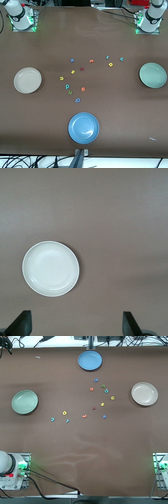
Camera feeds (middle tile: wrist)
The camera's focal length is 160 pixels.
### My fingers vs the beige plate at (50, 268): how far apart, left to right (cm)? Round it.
Left by 12 cm

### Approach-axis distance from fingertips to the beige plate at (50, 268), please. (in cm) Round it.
39 cm

